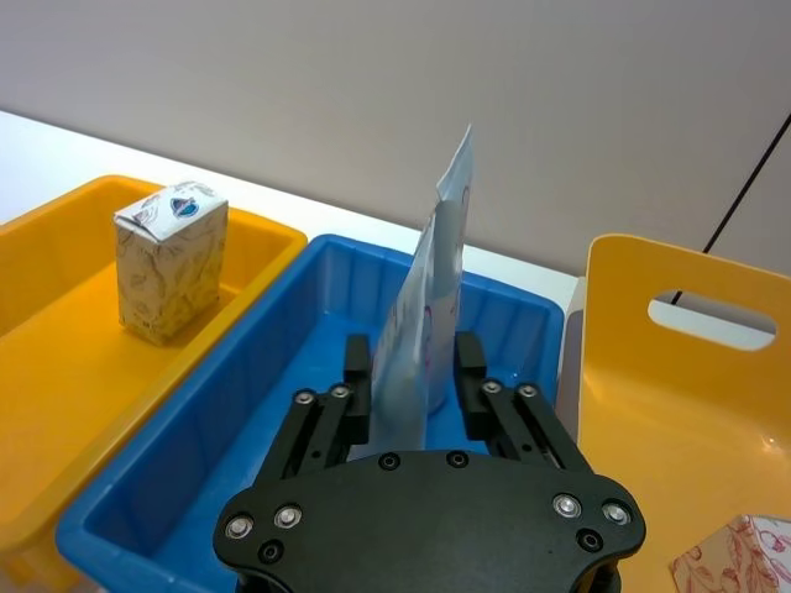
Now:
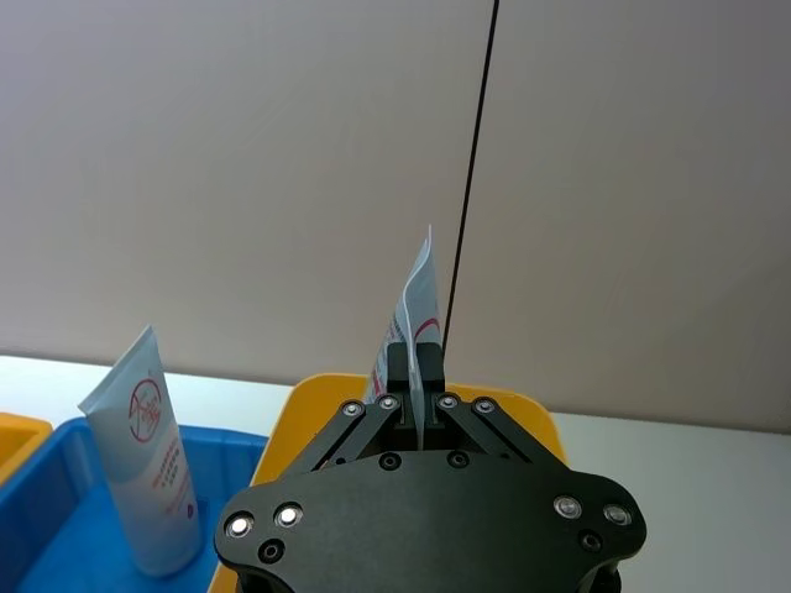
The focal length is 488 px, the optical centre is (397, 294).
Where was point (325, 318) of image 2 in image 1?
[580, 186]
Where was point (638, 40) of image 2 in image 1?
out of view
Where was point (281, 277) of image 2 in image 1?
[543, 128]
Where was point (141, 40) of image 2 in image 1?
out of view
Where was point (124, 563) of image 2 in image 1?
hidden
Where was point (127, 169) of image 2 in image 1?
out of view
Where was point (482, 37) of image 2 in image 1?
out of view
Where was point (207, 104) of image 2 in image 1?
out of view
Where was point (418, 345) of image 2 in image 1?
moved
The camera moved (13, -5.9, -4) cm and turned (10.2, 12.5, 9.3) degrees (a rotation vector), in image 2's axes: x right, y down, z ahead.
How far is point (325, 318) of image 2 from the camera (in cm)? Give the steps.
Match in image 1: (580, 186)
Lens distortion: small
Without the rotation = (580, 186) rotated by (-10.2, -12.5, -9.3) degrees = (452, 260)
Disparity in x = 452 − 325 = 127 px
Pixels from centre = 452 − 397 = 55 px
Depth = (focal length × move right − pixels from centre × move ahead) / disparity = (488 × 13 − 55 × (-4)) / 127 = (6344 − (-220)) / 127 = 6564 / 127 = 51.7 cm
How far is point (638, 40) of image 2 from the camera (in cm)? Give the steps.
Match in image 1: out of view, so can't triangulate
Depth by eye ≈ 38.9 cm
